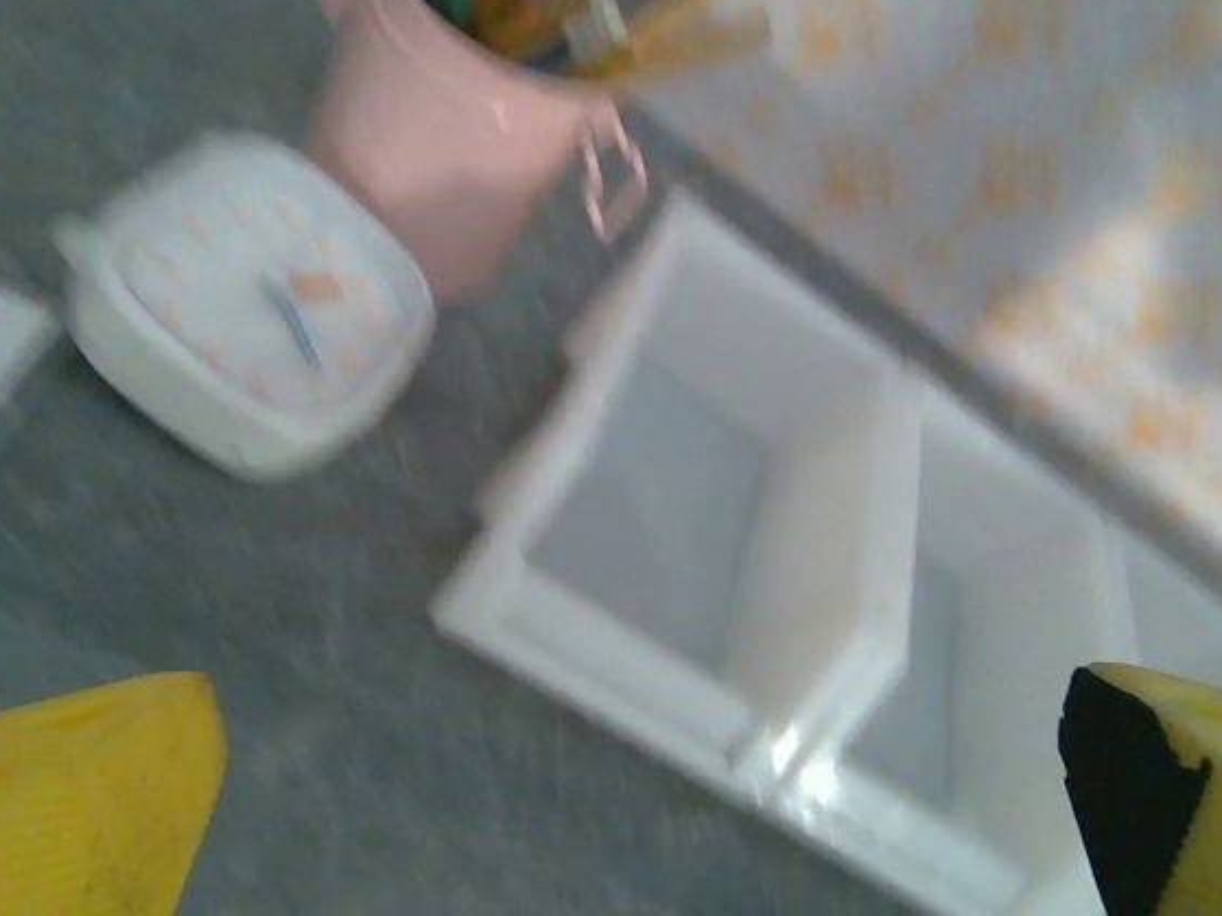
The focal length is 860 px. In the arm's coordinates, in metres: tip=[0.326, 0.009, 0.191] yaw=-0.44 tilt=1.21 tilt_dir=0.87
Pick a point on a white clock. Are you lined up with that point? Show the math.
White clock: at (245, 302)
Where the gripper would land if lowered straight down: (237, 912)
Gap right in the image ≈ -0.050 m
Gap up in the image ≈ 0.152 m
Image right, in the arm's axes = (cos(yaw), sin(yaw)) = (cos(-0.44), sin(-0.44)) = (0.905, -0.426)
Image up, in the arm's axes = (-sin(yaw), cos(yaw)) = (0.426, 0.905)
Move = gap right · image right + gap up · image up = -0.050 · (0.905, -0.426) + 0.152 · (0.426, 0.905) = (0.020, 0.159) m
New position = tip + move = (0.326, 0.009) + (0.020, 0.159) = (0.346, 0.168) m
Length of the move = √(0.020² + 0.159²) = 0.160 m
Lined up (within 0.02 m)? 0.160 ≥ 0.02, so no
